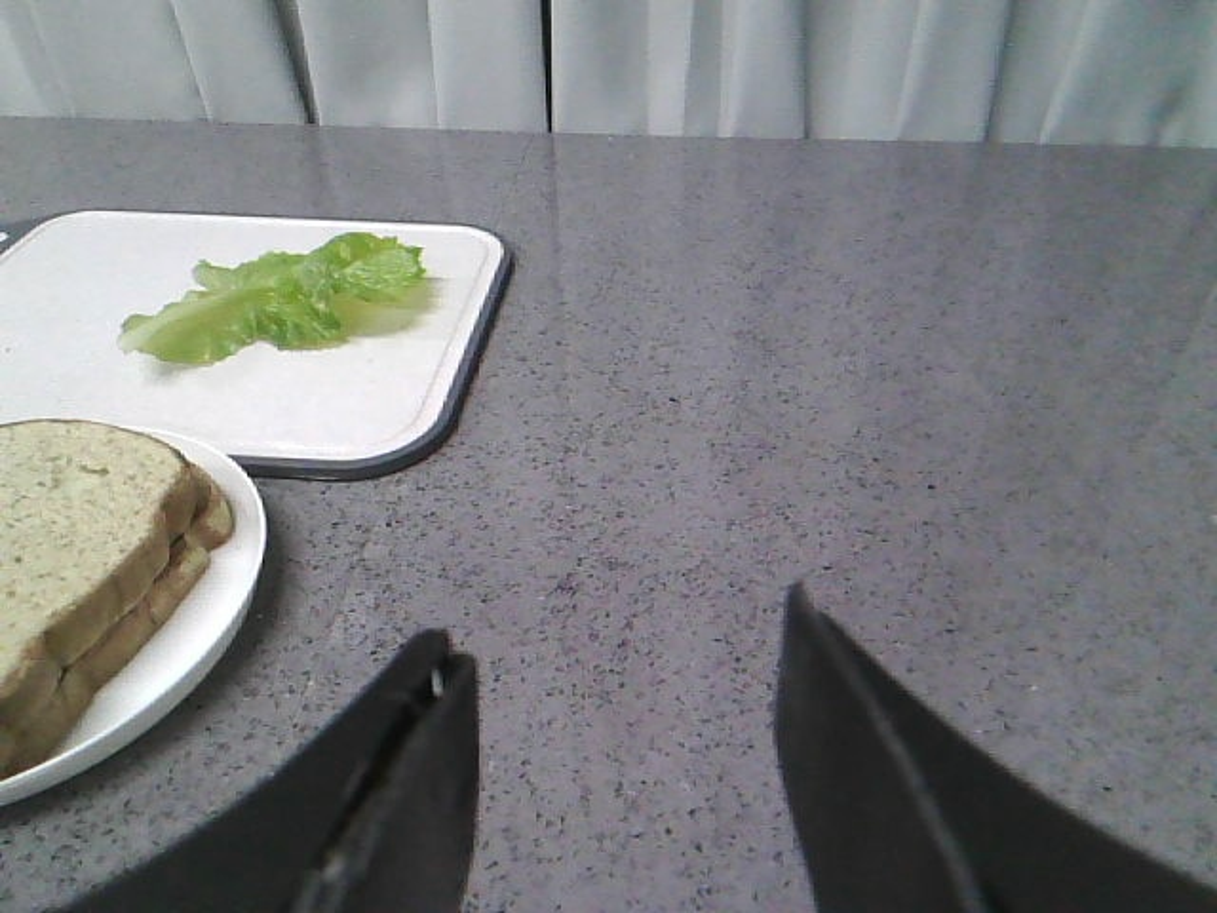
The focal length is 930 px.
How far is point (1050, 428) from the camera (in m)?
0.442
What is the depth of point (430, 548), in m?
0.381
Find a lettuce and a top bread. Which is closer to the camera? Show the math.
Lettuce: pixel (314, 299), depth ~ 48.6 cm
Top bread: pixel (111, 522), depth ~ 33.7 cm
Compare the depths: 33.7 < 48.6
Answer: top bread
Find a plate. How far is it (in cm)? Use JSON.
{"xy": [196, 636], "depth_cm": 33.6}
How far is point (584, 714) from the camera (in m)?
0.318
